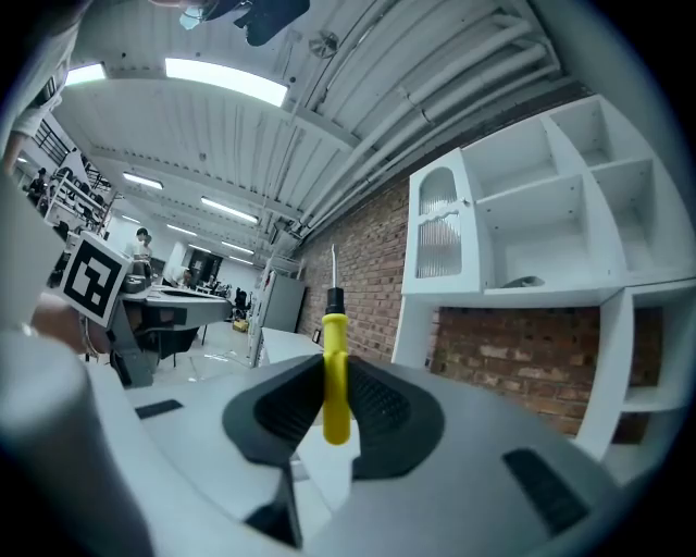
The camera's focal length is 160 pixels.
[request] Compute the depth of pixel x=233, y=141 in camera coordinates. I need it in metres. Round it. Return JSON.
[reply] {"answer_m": 1.6}
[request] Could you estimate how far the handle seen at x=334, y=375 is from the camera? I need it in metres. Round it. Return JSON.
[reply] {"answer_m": 0.1}
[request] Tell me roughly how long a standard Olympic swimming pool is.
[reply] 50 metres
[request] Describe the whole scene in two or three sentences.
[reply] A fisheye view shows a gripper in a large indoor workspace with a white ceiling, exposed pipes and bright strip lights. A white shelving unit stands against a brick wall on the right. On the left are a black-and-white square marker, tables and a few people in the background.
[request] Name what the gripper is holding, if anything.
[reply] A yellow-handled tool with a thin metal shaft
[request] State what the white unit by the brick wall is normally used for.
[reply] Storing or displaying items
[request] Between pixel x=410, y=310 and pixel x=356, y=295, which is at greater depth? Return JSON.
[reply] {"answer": "pixel x=356, y=295"}
